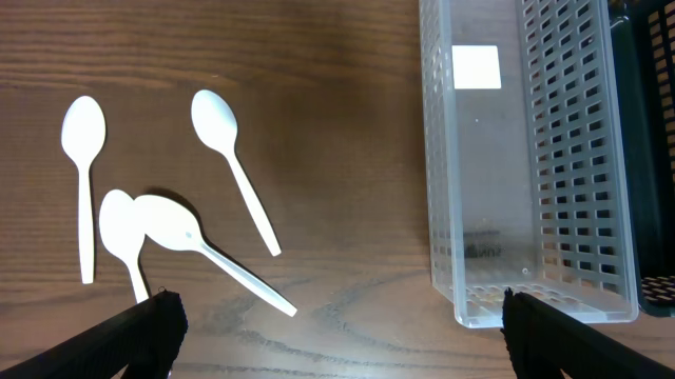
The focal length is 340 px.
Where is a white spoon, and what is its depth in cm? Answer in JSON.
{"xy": [82, 132], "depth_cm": 30.7}
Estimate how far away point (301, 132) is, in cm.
32.1
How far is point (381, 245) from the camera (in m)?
0.315
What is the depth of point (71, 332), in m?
0.289
